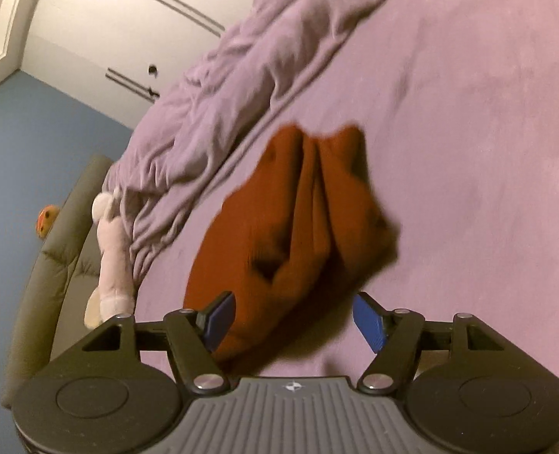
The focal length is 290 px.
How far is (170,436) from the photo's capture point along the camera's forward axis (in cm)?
3.9

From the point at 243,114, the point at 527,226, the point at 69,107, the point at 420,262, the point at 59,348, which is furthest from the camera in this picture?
the point at 69,107

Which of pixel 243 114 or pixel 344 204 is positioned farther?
pixel 243 114

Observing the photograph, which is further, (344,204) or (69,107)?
(69,107)

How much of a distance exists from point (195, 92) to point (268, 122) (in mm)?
610

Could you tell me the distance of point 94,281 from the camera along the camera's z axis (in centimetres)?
137.7

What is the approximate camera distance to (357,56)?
0.363m

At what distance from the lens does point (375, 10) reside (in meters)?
0.377

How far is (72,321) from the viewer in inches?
46.33

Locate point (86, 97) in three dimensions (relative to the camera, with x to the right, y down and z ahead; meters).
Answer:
(-1.799, -1.201, 2.034)

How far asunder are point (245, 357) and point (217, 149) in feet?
1.486

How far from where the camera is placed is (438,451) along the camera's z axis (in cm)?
3.3

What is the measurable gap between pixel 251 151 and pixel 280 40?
0.732 ft

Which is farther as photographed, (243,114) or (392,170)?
(243,114)

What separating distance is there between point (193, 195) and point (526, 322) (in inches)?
27.18

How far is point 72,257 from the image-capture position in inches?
53.49

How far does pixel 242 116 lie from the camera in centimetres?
54.2

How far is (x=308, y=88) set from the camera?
1.498 feet

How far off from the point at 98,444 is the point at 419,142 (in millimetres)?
257

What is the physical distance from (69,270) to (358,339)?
67.03 inches

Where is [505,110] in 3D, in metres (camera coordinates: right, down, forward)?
(0.159, -0.085, 0.146)

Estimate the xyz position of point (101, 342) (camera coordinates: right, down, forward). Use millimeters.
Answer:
(-55, 35, 71)

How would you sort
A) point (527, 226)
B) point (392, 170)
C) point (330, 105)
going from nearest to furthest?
point (527, 226), point (392, 170), point (330, 105)
